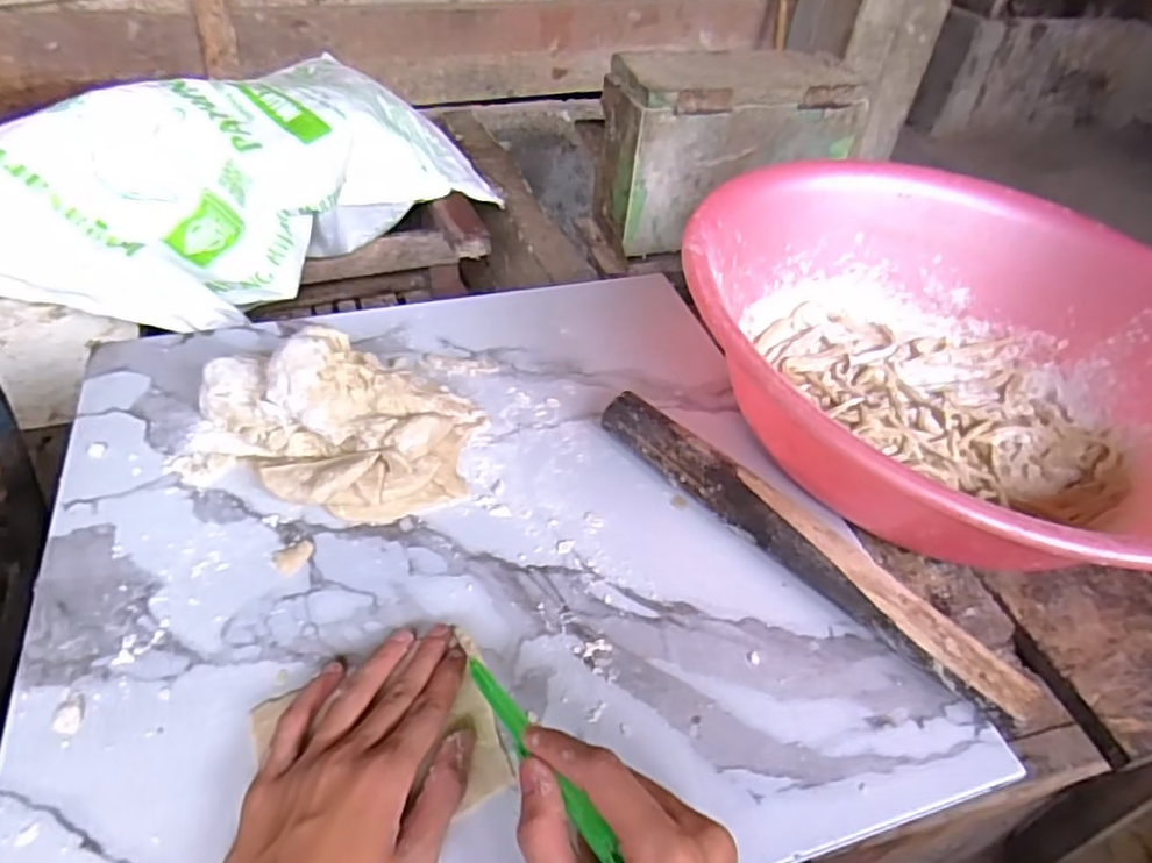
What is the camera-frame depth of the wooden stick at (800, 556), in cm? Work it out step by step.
Edges: (609, 404), (1038, 716)
True size across the line of sight ≈ 33.4 cm
Size in pixels = sqrt((1038 - 609)^2 + (716 - 404)^2) = 530 px
Focal length ≈ 740 px
Distance = focal length * true size / size in pixels = 740 * 33.4 / 530 = 46.6 cm
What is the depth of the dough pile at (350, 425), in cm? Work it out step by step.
Edges: (200, 387), (460, 458)
True size across the line of sight ≈ 17.9 cm
Size in pixels = sqrt((460 - 200)^2 + (458 - 387)^2) = 270 px
Distance = focal length * true size / size in pixels = 740 * 17.9 / 270 = 49.1 cm
